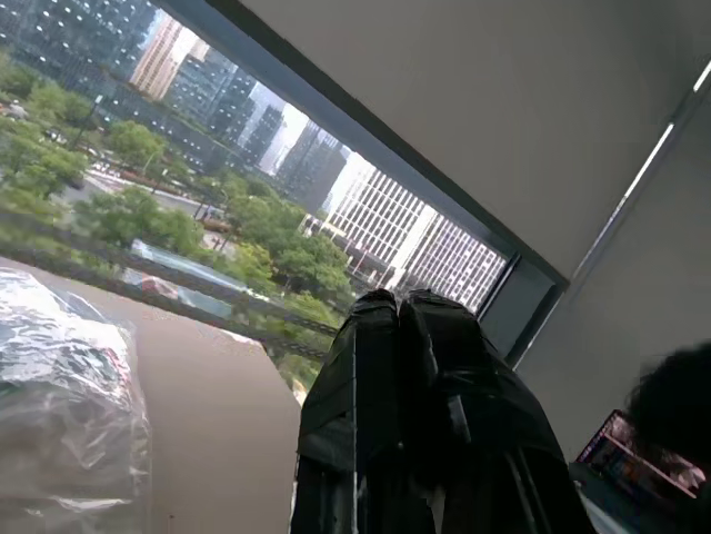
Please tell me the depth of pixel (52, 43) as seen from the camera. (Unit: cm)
62.4cm
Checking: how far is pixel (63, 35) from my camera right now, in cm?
62.6cm
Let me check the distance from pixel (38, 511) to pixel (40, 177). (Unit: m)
0.616m
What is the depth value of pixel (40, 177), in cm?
66.5cm
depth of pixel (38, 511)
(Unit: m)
0.209m
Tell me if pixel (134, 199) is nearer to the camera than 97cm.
yes
